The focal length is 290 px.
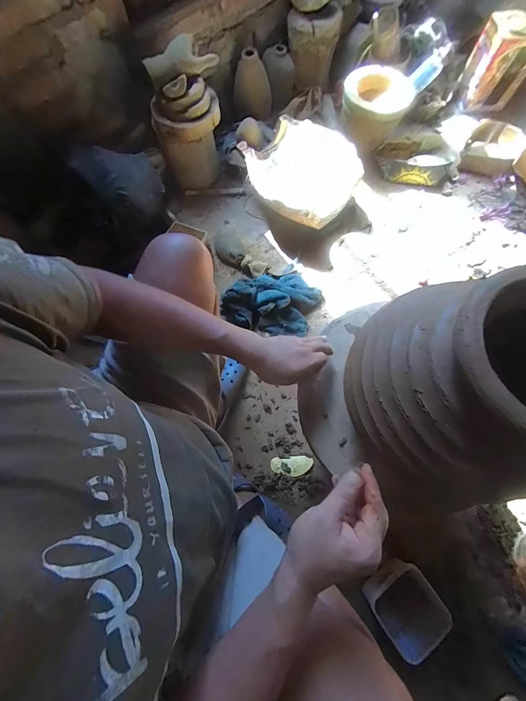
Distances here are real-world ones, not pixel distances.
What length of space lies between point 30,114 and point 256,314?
78.6 centimetres

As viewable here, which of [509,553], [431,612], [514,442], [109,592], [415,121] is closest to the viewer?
[109,592]

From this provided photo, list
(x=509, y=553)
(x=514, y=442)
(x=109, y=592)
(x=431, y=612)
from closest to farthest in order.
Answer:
(x=109, y=592), (x=514, y=442), (x=431, y=612), (x=509, y=553)

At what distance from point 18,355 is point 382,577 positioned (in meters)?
0.798

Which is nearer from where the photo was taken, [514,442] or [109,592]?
[109,592]

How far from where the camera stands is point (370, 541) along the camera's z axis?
0.952 feet

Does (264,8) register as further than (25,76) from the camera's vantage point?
Yes

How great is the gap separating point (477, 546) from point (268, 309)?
78.2cm

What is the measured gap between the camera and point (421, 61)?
101.1cm

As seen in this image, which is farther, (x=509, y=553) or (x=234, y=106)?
(x=234, y=106)

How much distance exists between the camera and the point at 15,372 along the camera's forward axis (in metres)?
0.203

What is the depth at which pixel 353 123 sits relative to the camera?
979mm

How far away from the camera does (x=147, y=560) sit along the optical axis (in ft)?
0.770

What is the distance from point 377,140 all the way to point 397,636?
1.386 m

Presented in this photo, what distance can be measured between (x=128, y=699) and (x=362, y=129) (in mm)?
1321

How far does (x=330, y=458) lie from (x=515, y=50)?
142.9cm

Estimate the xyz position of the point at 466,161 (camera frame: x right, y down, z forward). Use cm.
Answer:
(71.5, -66.1, 102.5)

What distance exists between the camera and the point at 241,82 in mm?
1039

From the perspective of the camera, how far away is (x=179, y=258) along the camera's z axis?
0.481m

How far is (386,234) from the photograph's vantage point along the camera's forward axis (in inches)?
38.63

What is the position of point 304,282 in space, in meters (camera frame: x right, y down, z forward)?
(0.131, -0.215, 0.918)

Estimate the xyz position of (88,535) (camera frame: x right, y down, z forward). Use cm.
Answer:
(-11.8, 12.5, 19.8)

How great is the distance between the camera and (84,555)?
0.188 meters
